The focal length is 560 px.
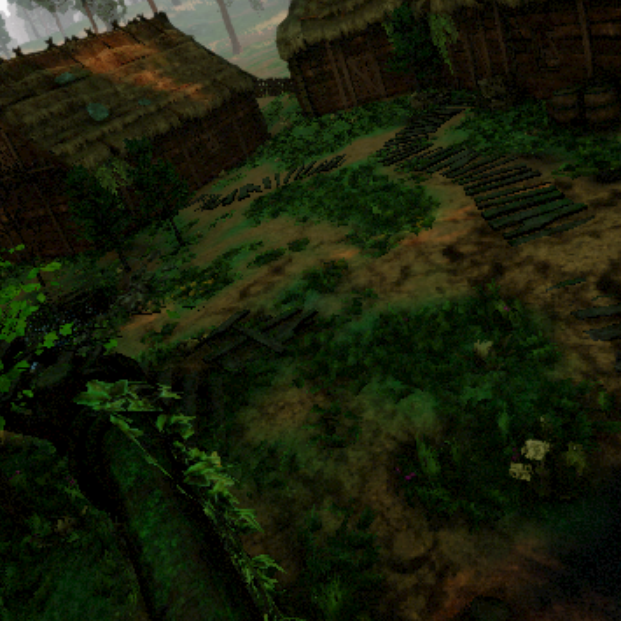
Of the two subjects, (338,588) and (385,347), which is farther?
(385,347)

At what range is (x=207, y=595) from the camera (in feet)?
4.42

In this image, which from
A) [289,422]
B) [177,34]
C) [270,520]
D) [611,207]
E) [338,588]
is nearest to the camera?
[338,588]

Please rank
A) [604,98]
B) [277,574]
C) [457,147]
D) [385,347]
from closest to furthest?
[277,574], [385,347], [604,98], [457,147]

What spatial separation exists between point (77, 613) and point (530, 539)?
4401 millimetres

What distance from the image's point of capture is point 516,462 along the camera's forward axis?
576 centimetres

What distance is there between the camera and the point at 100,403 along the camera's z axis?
198 cm

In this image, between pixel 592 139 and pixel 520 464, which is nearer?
pixel 520 464

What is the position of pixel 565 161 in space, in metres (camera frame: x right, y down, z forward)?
(5.43, -3.24, 11.93)

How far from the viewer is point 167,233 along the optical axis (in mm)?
20128

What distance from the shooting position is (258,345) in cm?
931

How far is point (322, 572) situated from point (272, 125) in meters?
28.2

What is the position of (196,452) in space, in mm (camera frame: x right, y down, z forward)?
(-451, 535, 2263)

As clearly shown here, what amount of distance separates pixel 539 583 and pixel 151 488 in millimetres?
4287

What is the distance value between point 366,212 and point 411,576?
8.88 m

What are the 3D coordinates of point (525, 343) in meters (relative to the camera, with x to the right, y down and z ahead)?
(2.50, 0.34, 6.83)

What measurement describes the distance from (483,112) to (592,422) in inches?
538

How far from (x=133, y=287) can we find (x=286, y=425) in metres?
10.5

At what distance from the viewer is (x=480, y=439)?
6.02 m

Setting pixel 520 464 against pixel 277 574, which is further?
pixel 277 574

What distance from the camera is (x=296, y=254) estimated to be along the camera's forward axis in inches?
490

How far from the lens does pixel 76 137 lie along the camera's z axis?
19916 millimetres

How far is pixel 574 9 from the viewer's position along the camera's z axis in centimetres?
1308
